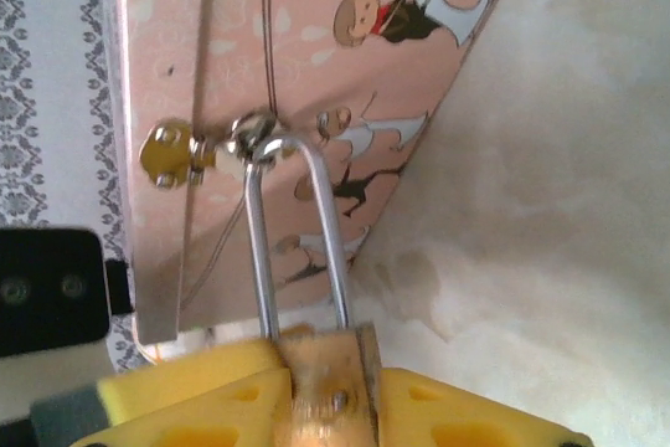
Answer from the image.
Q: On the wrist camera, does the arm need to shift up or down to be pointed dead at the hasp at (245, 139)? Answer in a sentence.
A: In the wrist camera frame, the gripper points at the hasp at (245, 139) by going up.
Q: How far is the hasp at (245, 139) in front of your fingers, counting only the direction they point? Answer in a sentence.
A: Depth-wise, along the approach, the hasp at (245, 139) lies in front of the fingers by 1.5 inches.
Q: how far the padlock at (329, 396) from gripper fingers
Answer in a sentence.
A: The straight-line distance between the gripper tips and the padlock at (329, 396) is 0.1 inches.
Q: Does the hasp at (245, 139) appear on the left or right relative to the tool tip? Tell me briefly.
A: Measured against the claw, the hasp at (245, 139) lies left.
